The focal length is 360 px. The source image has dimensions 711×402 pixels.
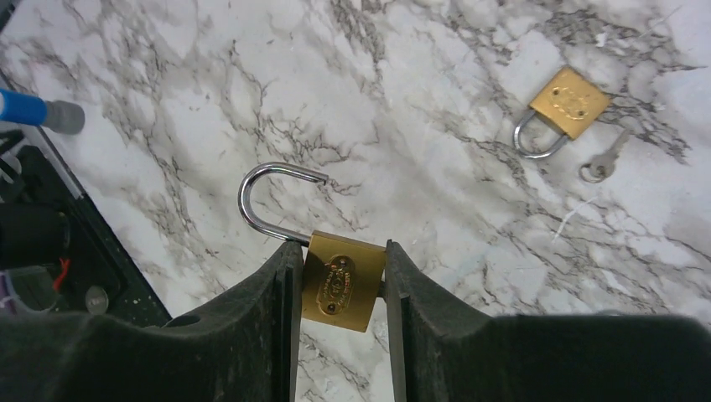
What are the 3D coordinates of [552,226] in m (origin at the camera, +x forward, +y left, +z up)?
(0.240, -0.129, -0.016)

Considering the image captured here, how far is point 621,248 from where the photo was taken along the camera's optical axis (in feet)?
0.749

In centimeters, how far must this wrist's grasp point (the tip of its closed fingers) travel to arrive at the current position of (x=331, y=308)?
2.6

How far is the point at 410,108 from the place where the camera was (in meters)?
0.268

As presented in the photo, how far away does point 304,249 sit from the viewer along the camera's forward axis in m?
0.153

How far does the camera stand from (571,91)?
0.225m

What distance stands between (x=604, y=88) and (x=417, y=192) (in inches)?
5.40

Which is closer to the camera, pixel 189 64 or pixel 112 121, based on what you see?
pixel 189 64

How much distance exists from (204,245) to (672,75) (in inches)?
14.37

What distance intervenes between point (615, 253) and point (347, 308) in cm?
18.6

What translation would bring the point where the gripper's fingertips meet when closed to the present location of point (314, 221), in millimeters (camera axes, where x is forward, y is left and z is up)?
(142, 29, 4)

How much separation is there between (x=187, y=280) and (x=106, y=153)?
156 millimetres

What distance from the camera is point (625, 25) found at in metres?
0.227

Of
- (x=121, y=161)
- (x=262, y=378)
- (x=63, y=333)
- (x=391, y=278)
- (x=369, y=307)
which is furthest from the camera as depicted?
(x=121, y=161)

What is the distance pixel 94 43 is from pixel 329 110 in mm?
271

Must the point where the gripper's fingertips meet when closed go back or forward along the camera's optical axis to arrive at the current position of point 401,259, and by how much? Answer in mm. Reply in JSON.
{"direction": "back", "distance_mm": 31}

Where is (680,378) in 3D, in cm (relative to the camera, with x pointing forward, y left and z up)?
(3.0, -2.7, -1.5)

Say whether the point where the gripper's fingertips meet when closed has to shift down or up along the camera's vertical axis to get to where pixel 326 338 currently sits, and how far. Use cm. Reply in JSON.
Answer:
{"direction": "down", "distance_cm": 8.9}

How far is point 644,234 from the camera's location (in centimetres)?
22.5

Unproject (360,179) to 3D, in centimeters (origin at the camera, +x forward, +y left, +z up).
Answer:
(28.0, -0.2, 1.8)

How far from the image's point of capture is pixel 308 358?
0.294 meters

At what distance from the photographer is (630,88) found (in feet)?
0.742

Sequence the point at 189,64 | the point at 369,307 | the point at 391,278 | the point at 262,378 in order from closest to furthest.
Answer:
the point at 262,378 < the point at 391,278 < the point at 369,307 < the point at 189,64

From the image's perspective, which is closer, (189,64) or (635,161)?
(635,161)

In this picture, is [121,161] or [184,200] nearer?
[184,200]

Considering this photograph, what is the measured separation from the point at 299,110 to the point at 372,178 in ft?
0.272

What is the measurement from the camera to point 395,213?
27.2cm
